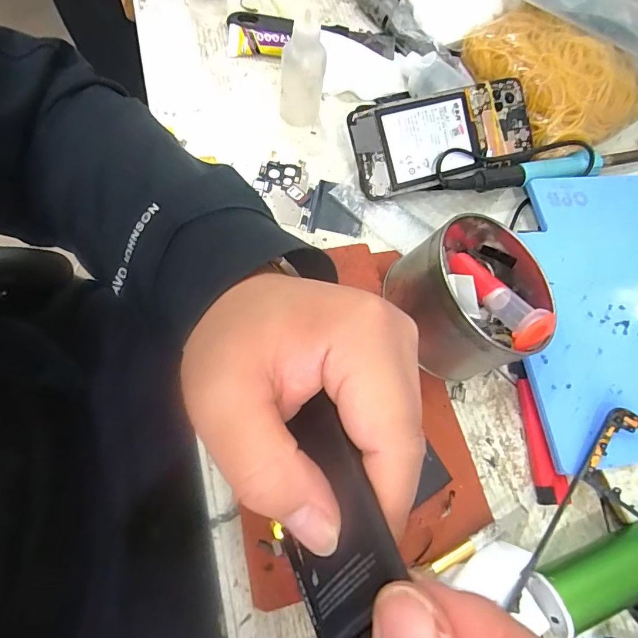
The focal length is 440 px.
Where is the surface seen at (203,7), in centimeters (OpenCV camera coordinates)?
(-10.7, -28.9, 39.3)

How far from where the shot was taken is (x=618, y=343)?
0.31 m

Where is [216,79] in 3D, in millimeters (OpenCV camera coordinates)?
(-93, -218, 390)

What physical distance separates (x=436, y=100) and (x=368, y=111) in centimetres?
5.8

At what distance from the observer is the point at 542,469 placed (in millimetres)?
292

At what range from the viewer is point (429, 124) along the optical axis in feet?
1.13

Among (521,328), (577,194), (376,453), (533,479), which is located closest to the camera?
(376,453)

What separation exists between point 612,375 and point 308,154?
28.7 cm

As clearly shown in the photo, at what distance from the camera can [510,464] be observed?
30.0 cm

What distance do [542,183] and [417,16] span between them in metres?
0.20

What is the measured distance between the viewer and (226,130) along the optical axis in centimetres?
37.1

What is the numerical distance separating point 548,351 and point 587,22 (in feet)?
0.96

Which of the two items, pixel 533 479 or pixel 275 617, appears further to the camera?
pixel 533 479

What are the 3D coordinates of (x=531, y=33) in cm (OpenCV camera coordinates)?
(18.2, -24.4, 35.5)

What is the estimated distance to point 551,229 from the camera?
338mm

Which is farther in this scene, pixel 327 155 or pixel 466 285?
pixel 327 155

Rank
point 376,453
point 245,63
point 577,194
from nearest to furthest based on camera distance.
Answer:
point 376,453 → point 577,194 → point 245,63

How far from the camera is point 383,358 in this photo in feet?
0.48

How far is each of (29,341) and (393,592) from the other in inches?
11.26

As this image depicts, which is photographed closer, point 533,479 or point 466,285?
point 466,285

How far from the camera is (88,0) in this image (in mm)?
1002

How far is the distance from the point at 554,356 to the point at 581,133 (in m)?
0.20

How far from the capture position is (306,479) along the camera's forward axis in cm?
14.3
